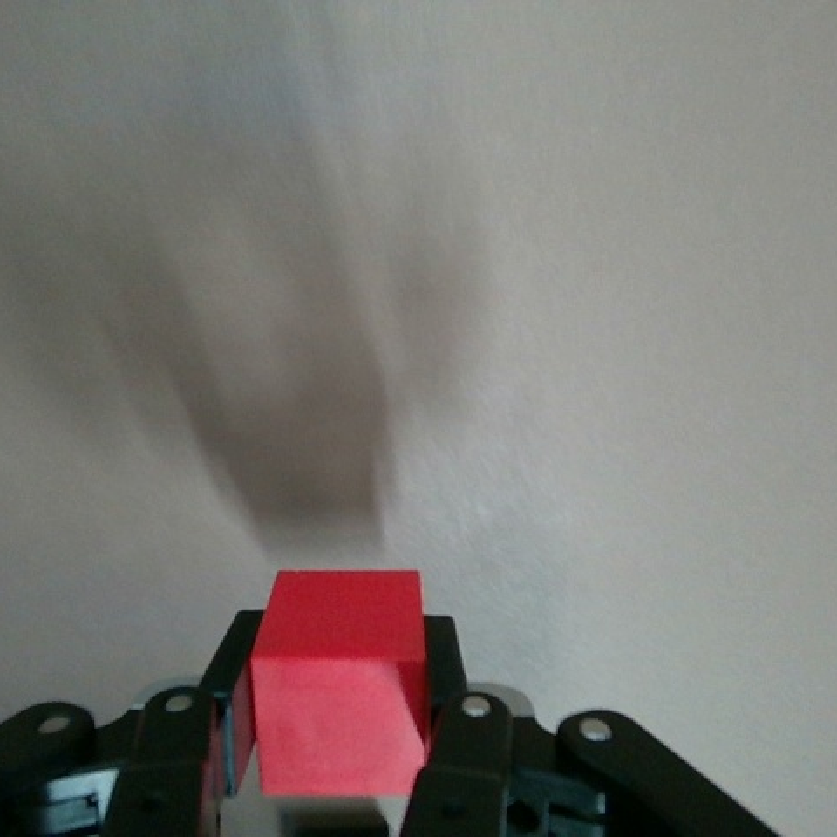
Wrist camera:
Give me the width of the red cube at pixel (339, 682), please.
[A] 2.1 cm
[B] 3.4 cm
B
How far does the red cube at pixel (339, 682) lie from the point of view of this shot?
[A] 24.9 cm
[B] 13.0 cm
B
